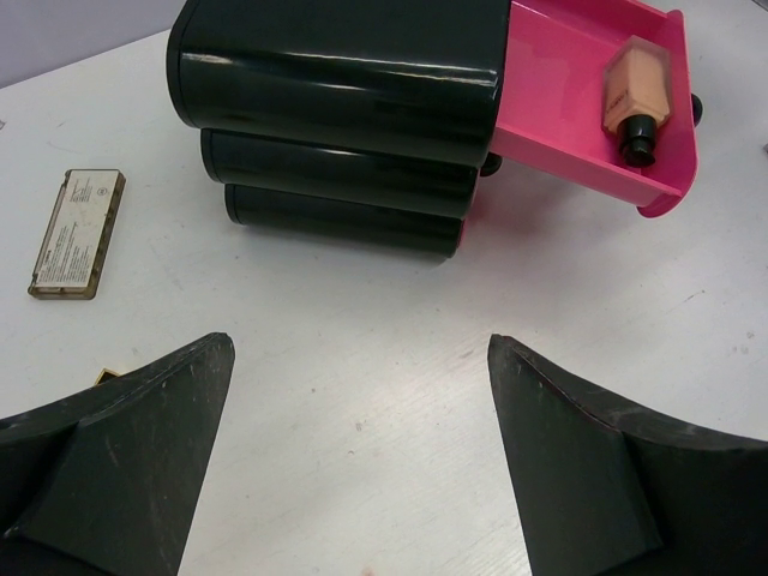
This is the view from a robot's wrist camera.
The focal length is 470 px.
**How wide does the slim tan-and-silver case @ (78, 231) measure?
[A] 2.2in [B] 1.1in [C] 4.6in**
A

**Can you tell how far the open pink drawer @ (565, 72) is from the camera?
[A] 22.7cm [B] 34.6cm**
B

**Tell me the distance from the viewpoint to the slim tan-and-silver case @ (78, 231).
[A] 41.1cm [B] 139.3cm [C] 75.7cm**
A

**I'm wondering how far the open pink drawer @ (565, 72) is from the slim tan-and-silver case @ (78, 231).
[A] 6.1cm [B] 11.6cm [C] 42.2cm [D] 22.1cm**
C

